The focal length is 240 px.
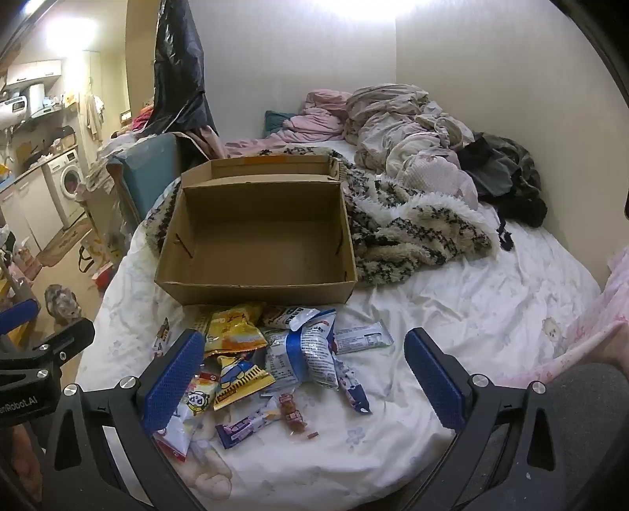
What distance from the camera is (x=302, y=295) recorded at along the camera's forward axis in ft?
1.087

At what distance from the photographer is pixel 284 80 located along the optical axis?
1381 mm

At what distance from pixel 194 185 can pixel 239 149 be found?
3.401 ft

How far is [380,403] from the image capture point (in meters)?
0.245

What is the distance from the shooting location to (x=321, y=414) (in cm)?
23.9

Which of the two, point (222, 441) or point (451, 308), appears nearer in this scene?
point (222, 441)

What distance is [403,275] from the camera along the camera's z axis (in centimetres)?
39.0

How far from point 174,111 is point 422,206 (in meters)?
1.083

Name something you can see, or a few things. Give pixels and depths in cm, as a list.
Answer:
- white bedsheet [451,298]: 35.5 cm
- blue-and-white packet [310,353]: 25.6 cm
- yellow packet [235,330]: 28.8 cm
- empty cardboard box [256,232]: 45.8 cm

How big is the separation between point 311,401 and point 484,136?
115.4 centimetres

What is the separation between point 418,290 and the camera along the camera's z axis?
38.0cm

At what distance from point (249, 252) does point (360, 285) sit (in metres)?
0.205

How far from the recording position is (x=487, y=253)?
43.8 centimetres

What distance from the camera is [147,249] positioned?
0.497 meters

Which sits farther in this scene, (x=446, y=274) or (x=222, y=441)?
(x=446, y=274)

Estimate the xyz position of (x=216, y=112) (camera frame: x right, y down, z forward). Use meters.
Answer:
(-0.645, -1.091, 1.447)

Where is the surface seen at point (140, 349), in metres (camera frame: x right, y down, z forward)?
(-0.254, 0.136, 0.293)

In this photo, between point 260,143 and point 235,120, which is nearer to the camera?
point 260,143
